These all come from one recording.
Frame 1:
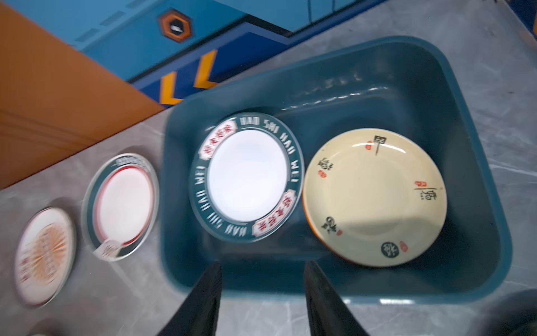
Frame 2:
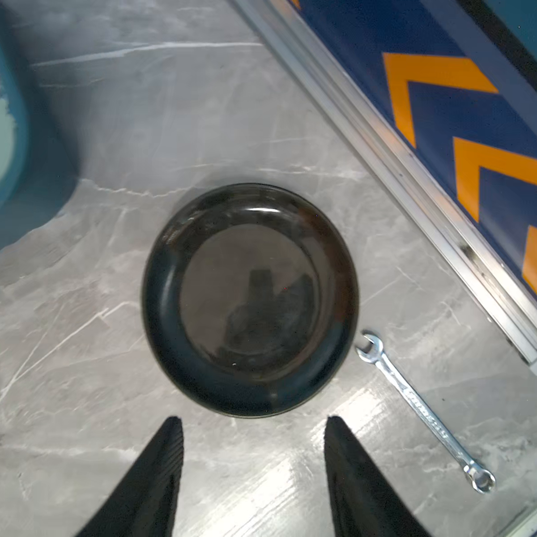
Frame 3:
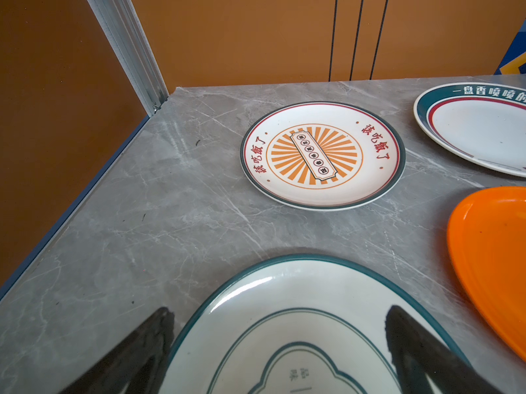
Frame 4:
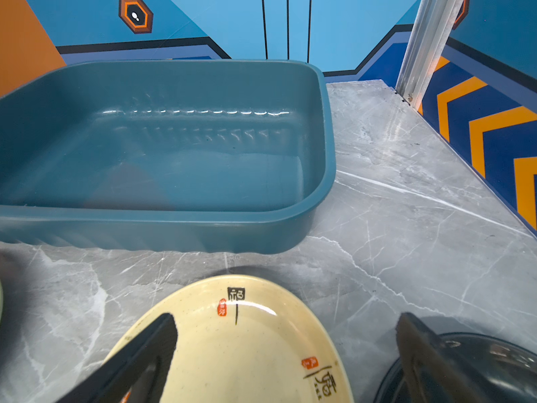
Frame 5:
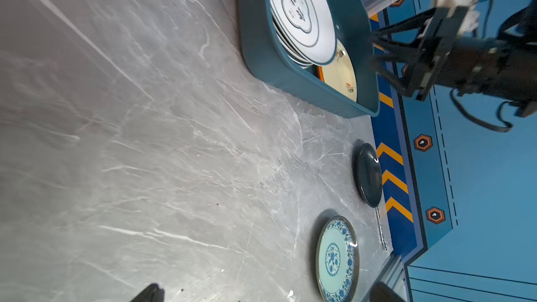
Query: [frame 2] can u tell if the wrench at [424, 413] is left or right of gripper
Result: Right
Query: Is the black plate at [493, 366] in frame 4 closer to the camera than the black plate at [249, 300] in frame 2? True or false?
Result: True
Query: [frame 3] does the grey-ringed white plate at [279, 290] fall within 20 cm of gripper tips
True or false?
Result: True
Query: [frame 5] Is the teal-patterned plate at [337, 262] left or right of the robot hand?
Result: Right
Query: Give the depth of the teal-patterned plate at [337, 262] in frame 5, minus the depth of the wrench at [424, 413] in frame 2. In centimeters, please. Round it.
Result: 19 cm
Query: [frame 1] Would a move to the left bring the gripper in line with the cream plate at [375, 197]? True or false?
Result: False
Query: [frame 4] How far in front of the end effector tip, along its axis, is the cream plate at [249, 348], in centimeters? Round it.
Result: 3 cm
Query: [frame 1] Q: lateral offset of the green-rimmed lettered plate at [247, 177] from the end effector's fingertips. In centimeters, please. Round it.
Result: 2 cm left
